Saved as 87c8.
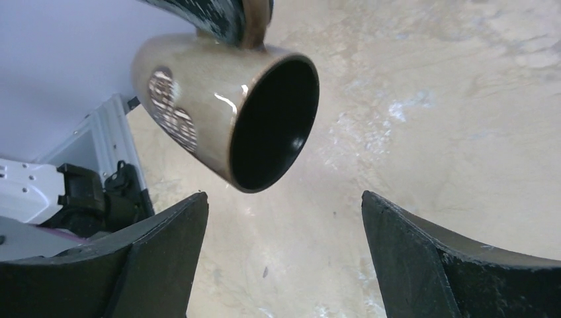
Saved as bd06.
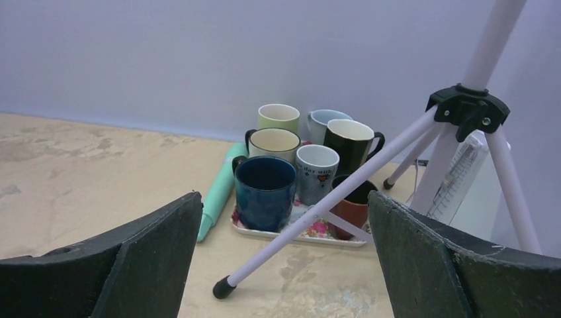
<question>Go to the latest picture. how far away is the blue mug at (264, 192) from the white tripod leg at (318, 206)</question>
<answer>~108mm</answer>
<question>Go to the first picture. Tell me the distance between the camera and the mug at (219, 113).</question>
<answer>Roughly 106mm from the viewpoint.</answer>
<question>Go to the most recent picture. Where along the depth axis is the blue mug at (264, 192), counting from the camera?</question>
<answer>It's about 379mm away.</answer>
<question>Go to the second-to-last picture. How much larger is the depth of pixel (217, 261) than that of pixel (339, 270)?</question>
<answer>Close to 64mm.</answer>
